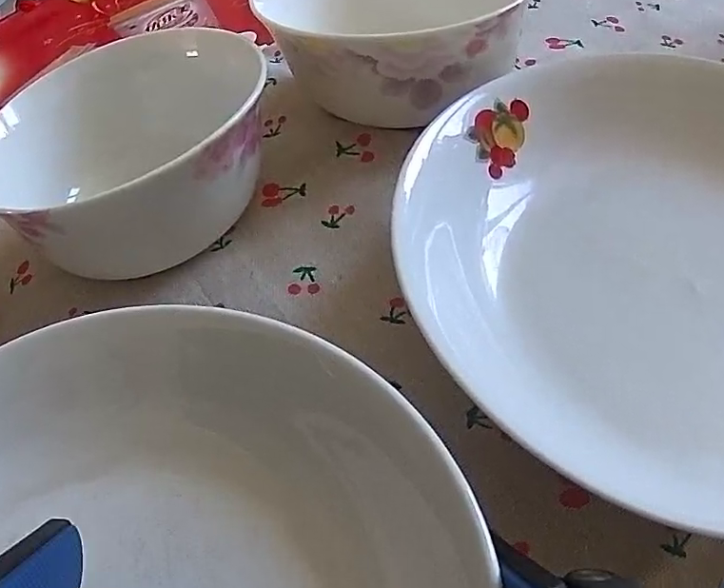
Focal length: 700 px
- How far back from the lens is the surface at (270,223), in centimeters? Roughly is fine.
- about 25 centimeters
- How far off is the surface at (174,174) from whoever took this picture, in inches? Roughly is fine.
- about 8 inches
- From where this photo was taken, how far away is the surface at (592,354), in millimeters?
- about 192 millimeters
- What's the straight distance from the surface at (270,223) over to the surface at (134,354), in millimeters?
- about 99 millimeters
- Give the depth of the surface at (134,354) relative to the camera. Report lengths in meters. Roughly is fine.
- about 0.16 meters
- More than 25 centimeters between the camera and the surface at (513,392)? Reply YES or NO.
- NO
